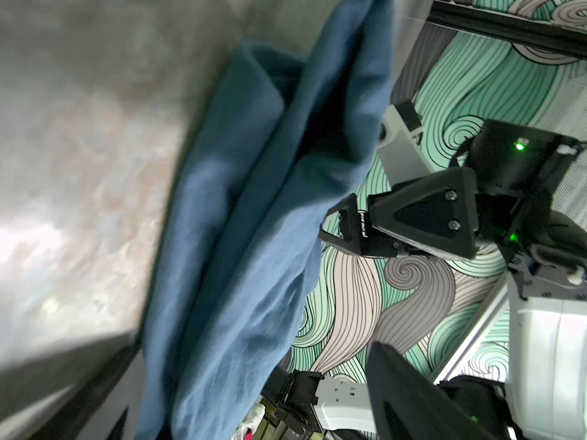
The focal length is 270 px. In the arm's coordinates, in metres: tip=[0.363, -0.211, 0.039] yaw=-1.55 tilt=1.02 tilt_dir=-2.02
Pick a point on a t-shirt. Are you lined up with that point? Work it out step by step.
T-shirt: at (248, 216)
Going straight down, the gripper lands at: (187, 301)
Offset right in the image ≈ 0.022 m
Offset up in the image ≈ 0.039 m
Image right, in the arm's axes = (cos(yaw), sin(yaw)) = (cos(-1.55), sin(-1.55)) = (0.021, -1.000)
Image up, in the arm's axes = (-sin(yaw), cos(yaw)) = (1.000, 0.021)
Move = offset right * image right + offset up * image up = 0.022 * (0.021, -1.000) + 0.039 * (1.000, 0.021) = (0.039, -0.021) m
New position = tip + move = (0.363, -0.211) + (0.039, -0.021) = (0.402, -0.232) m
Length of the move = sqrt(0.039^2 + (-0.021)^2) = 0.044 m
Lined up (within 0.02 m)? 0.044 >= 0.02, so no
